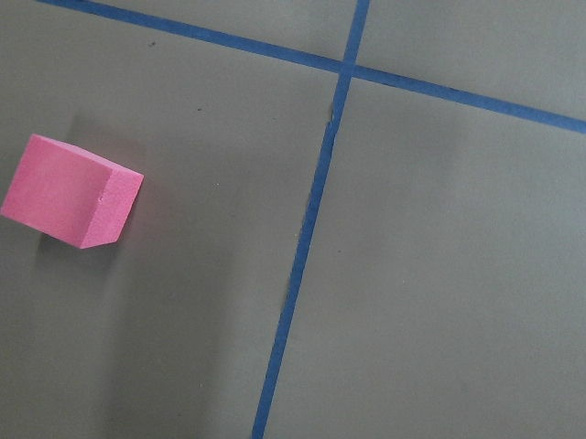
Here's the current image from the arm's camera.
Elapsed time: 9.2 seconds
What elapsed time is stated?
The stated elapsed time is 9.2 seconds.
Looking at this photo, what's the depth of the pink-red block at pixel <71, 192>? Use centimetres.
28.9 centimetres
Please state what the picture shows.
The picture shows a pink block resting on a grey surface marked with blue lines.
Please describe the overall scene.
A plain grey surface is viewed from above, with two blue lines crossing near the top of the view. A single pink block lies on the left side, and the rest of the surface is largely empty apart from small specks.
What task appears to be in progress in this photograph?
Possibly approaching or locating a block
